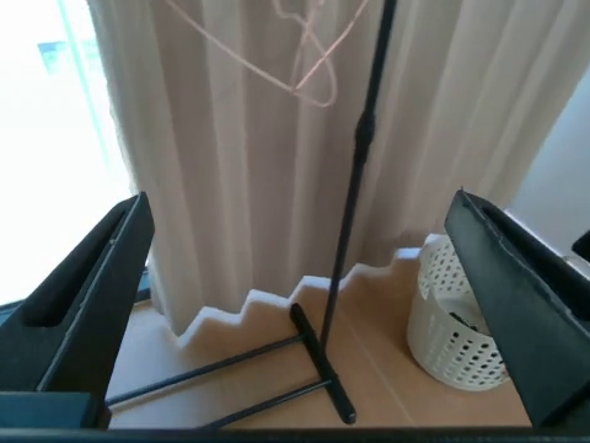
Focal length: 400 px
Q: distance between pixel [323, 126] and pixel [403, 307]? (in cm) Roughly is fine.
75 cm
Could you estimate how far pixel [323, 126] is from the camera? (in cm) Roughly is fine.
107 cm
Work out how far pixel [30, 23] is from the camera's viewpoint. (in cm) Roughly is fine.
83 cm
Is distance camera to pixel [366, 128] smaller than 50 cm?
no
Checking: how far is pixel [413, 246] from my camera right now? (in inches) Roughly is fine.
63 in
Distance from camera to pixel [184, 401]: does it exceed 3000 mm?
no
